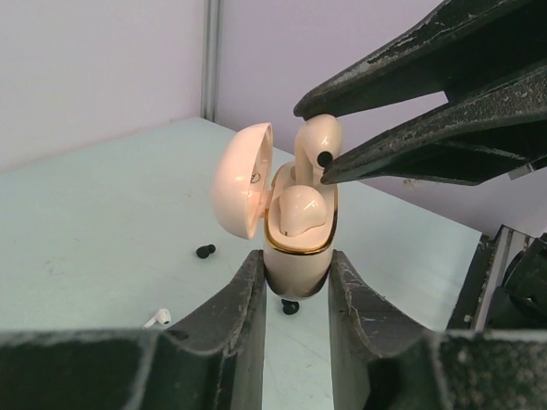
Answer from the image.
What is the depth value of point (172,178)?
Options: 28.8 inches | 6.8 inches | 3.3 inches | 14.0 inches

28.8 inches

Order point (223,396) and point (425,45) by distance to the camera: which is closest?
Options: point (425,45) | point (223,396)

point (223,396)

What is the direct line distance between point (425,45) and point (172,178)?
Options: 25.9 inches | 51.7 inches

25.9 inches

Pick the nearer of point (366,273) and point (326,50).
Options: point (366,273) | point (326,50)

point (366,273)

What's the range from the camera to point (349,267)?
Options: 32.1 inches | 9.1 inches | 4.9 inches | 17.1 inches

4.9 inches

Depth reading at point (276,276)?
Options: 4.9 inches | 7.7 inches

4.9 inches

